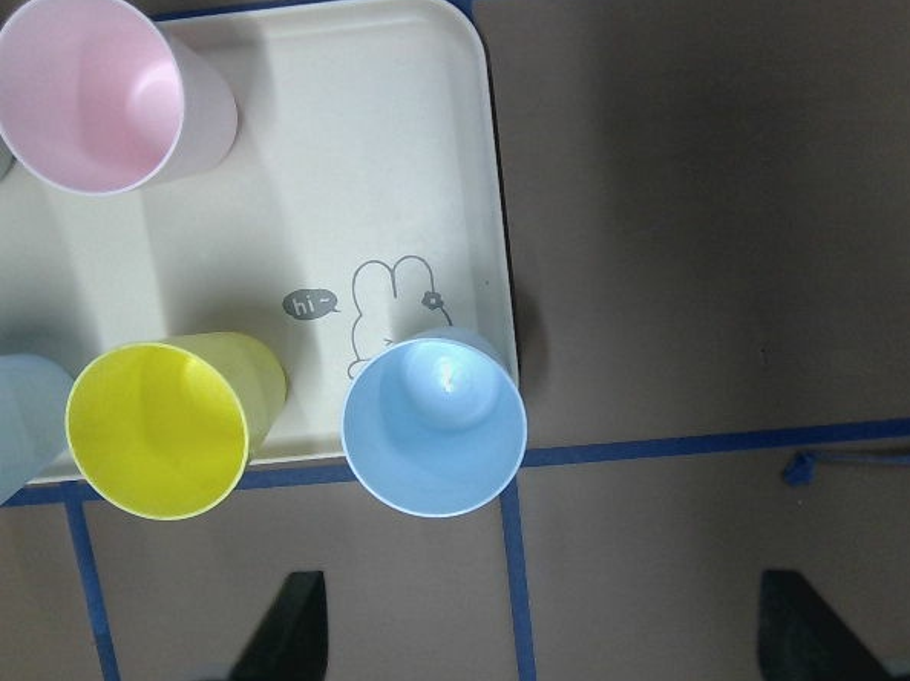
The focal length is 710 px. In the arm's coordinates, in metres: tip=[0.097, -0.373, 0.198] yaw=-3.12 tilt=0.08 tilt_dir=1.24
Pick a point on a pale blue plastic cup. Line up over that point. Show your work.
Pale blue plastic cup: at (434, 423)
Going straight down, the gripper lands at: (530, 368)
Gap right in the picture ≈ -0.049 m
Gap up in the picture ≈ -0.025 m
Picture right, in the arm's axes = (cos(yaw), sin(yaw)) = (cos(-3.12), sin(-3.12)) = (-1.000, -0.022)
Picture up, in the arm's axes = (-sin(yaw), cos(yaw)) = (0.022, -1.000)
Move = gap right · picture right + gap up · picture up = -0.049 · (-1.000, -0.022) + (-0.025) · (0.022, -1.000) = (0.048, 0.026) m
Goal = tip + move = (0.097, -0.373) + (0.048, 0.026) = (0.145, -0.347) m
Length of the move = √(0.048² + 0.026²) = 0.055 m
Lined up before moving (within 0.02 m)? 0.055 ≥ 0.02, so no
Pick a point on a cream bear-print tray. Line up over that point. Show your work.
Cream bear-print tray: at (345, 228)
Going straight down, the gripper lands at: (530, 368)
Gap right in the picture ≈ -0.090 m
Gap up in the picture ≈ 0.073 m
Picture right, in the arm's axes = (cos(yaw), sin(yaw)) = (cos(-3.12), sin(-3.12)) = (-1.000, -0.022)
Picture up, in the arm's axes = (-sin(yaw), cos(yaw)) = (0.022, -1.000)
Move = gap right · picture right + gap up · picture up = -0.090 · (-1.000, -0.022) + 0.073 · (0.022, -1.000) = (0.092, -0.071) m
Goal = tip + move = (0.097, -0.373) + (0.092, -0.071) = (0.189, -0.444) m
Length of the move = √(0.092² + (-0.071)²) = 0.116 m
Lined up before moving (within 0.02 m)? 0.116 ≥ 0.02, so no
